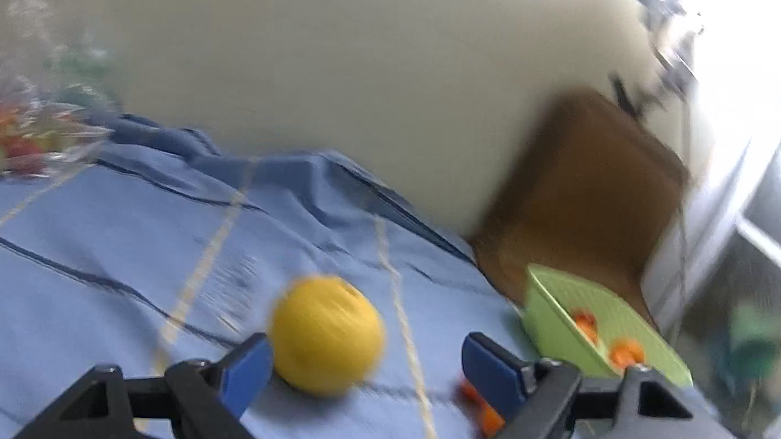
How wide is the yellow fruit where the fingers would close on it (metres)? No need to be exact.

0.06

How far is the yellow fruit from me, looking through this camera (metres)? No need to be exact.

0.20

